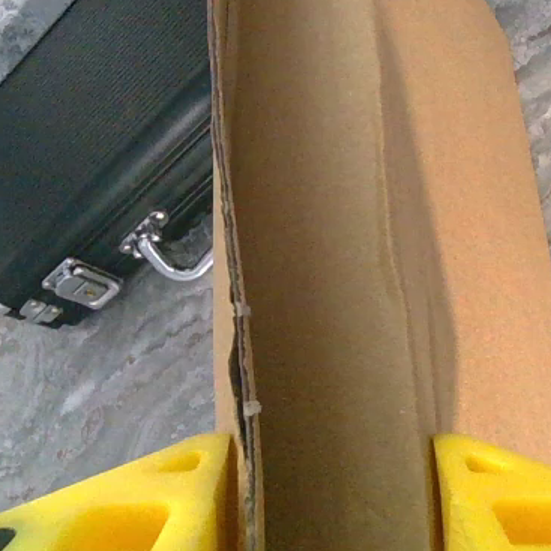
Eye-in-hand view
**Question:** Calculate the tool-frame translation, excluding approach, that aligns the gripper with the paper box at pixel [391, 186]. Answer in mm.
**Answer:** To line the gripper up with the paper box at pixel [391, 186] in its own frame, it should move 11 mm right and 36 mm up.

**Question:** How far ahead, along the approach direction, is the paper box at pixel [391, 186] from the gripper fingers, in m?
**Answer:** The forward distance from the fingertips along the tool axis to the paper box at pixel [391, 186] is 0.032 m.

